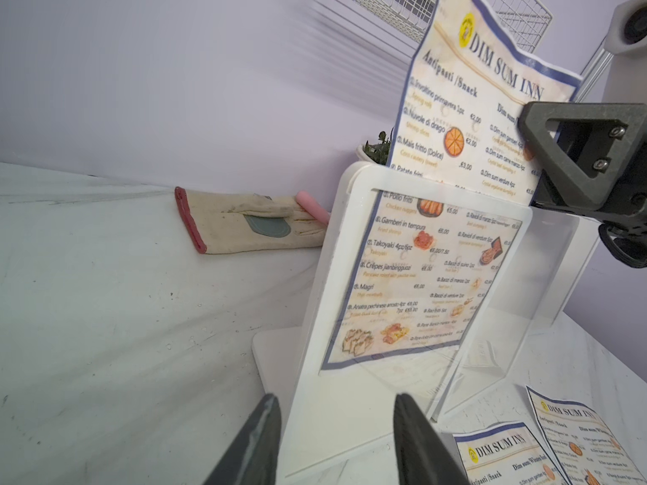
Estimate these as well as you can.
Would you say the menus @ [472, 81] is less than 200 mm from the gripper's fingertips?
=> yep
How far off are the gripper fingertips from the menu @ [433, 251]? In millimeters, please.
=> about 111 mm
